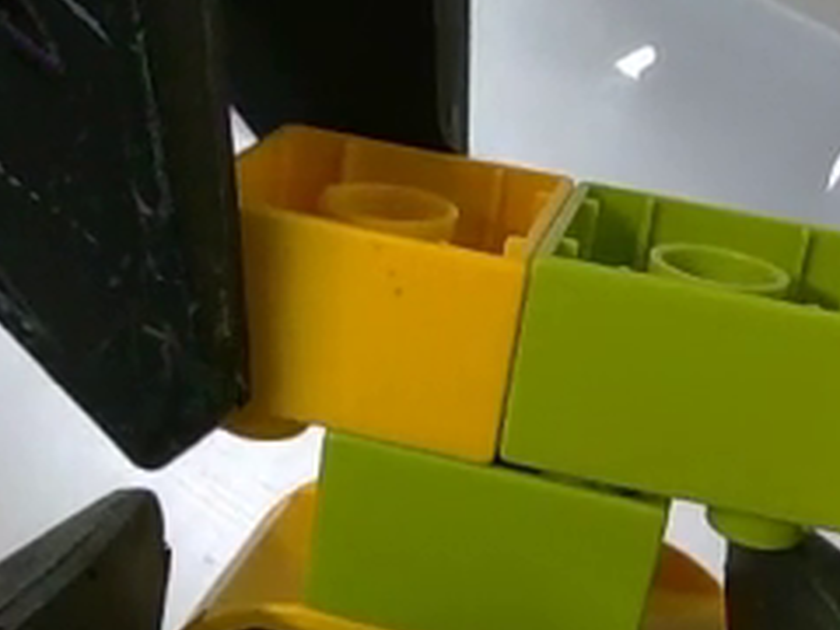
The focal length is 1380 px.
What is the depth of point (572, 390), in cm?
11.7
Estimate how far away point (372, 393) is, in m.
0.12
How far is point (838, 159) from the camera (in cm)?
29.5
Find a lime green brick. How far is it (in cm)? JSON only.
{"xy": [509, 565], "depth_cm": 12.3}
